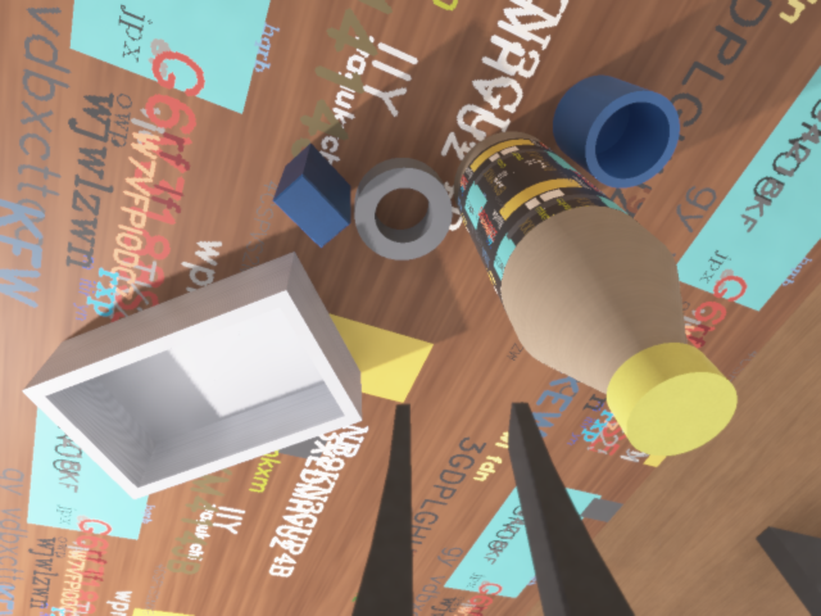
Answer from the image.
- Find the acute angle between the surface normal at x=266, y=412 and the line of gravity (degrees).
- around 90 deg
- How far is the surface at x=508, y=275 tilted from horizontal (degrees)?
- around 90 deg
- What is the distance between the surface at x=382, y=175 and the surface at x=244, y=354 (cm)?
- around 15.0cm
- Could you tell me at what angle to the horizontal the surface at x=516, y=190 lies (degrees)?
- around 90 deg
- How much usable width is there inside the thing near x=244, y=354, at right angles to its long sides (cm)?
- around 8.5cm
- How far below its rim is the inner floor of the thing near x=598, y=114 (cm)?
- around 4.3cm
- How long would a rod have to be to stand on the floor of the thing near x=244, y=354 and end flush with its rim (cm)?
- around 3.9cm
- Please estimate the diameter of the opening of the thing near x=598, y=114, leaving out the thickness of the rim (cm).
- around 3.6cm
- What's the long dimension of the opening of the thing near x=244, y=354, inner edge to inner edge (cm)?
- around 14.5cm
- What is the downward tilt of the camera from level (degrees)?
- around 58 deg
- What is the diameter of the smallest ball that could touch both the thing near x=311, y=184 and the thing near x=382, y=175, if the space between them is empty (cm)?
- around 0.4cm
